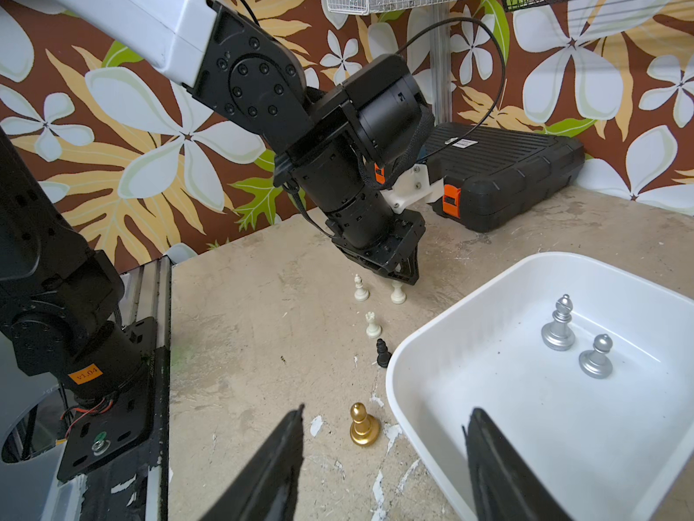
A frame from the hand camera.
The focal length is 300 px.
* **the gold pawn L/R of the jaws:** left
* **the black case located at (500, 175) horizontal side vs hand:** right
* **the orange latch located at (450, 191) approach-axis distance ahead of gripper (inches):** 16.5
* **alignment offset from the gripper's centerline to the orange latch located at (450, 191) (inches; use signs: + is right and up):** (4.2, -1.5)
